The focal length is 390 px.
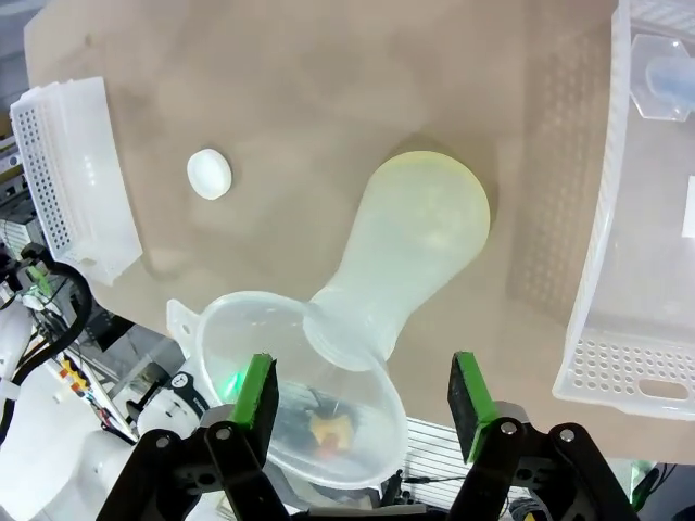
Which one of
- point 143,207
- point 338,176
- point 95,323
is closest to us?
point 338,176

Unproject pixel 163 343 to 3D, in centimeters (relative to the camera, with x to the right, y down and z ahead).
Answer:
(-124.5, 51.6, 239.4)

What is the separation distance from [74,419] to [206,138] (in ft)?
8.63

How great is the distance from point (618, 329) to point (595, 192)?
132 millimetres

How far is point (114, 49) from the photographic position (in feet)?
1.19

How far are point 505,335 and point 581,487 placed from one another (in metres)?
0.29

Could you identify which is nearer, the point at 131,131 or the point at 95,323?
the point at 131,131

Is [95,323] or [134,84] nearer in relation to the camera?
[134,84]

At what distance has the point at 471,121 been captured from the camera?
26.8 cm

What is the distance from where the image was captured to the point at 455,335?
373 millimetres

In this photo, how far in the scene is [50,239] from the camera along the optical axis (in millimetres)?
523

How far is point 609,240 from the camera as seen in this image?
263 millimetres

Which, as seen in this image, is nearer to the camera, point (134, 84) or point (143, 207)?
point (134, 84)

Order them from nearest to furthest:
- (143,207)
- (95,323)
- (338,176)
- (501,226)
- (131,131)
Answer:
(501,226) → (338,176) → (131,131) → (143,207) → (95,323)

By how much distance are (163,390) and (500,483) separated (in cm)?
79.7

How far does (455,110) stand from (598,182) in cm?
12.1

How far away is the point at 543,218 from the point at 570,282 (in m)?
0.06

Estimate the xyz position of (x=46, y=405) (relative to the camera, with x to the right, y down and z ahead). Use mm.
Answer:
(-2018, 925, 1936)

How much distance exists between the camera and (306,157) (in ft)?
1.12

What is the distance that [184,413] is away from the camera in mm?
698

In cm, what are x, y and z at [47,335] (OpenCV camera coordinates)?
(-152.2, 35.0, 154.2)

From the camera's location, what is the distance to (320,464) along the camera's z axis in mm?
156

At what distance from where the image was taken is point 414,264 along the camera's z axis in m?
0.22
